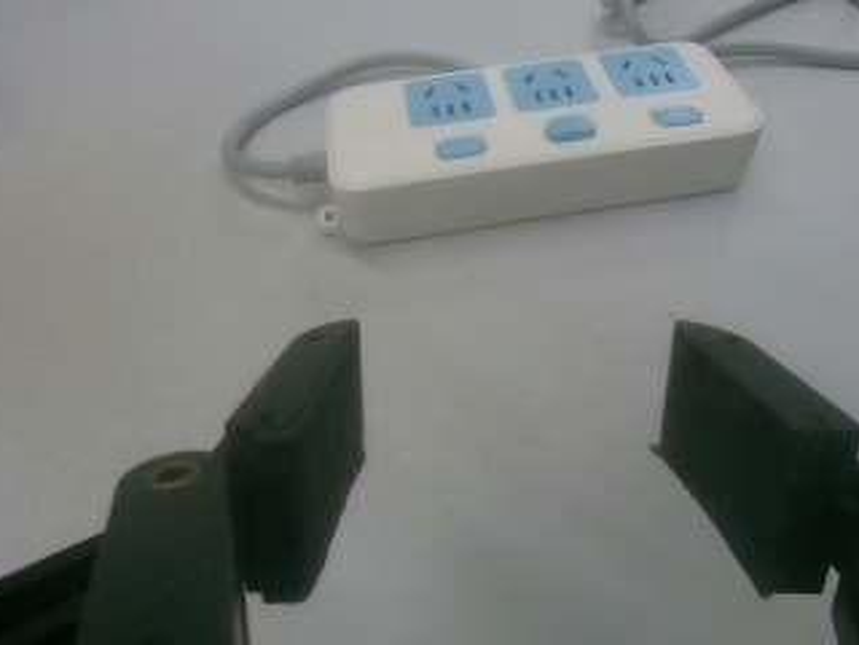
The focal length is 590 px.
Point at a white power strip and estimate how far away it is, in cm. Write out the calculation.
Location: (581, 133)
Edges: (329, 170), (754, 109)
Span in the image = √((754 − 329)² + (170 − 109)²) = 429 px
Real span ≈ 16.4 cm
Distance from the camera = focal length × real span ÷ span in the image = 590 × 16.4 ÷ 429 = 22.6 cm
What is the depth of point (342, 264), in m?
0.228
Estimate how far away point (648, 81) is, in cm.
23.7
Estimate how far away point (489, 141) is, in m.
0.221
